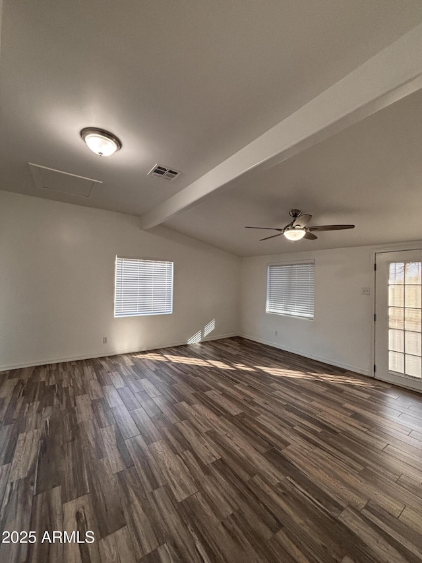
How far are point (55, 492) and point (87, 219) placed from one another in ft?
13.2

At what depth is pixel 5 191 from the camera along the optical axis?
3531 mm

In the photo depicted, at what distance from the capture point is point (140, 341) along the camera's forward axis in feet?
15.9

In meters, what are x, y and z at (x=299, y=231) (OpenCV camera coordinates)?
(1.12, -0.62, 2.73)

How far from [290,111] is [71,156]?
2.30 meters

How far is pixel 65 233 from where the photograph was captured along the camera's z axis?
401 cm

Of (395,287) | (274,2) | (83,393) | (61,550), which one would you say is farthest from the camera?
(395,287)

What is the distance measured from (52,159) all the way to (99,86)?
4.72 ft

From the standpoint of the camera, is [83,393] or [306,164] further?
[83,393]

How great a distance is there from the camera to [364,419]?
2.55 meters

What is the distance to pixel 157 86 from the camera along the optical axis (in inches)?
59.2

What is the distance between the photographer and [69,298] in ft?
13.3

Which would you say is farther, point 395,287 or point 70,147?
point 395,287

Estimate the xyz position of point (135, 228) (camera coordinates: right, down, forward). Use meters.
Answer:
(-1.65, -1.15, 4.73)

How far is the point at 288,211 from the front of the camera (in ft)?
10.3

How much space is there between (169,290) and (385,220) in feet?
13.8

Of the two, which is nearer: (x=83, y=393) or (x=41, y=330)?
(x=83, y=393)

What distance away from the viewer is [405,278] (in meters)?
3.48

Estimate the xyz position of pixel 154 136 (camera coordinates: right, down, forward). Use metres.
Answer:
(-0.53, -1.35, 2.02)

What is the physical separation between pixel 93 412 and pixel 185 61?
11.0 ft

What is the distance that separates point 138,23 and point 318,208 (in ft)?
8.42

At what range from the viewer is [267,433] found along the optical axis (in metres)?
2.26

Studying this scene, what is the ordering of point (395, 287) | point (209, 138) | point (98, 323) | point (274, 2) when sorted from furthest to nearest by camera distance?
point (98, 323) > point (395, 287) > point (209, 138) > point (274, 2)
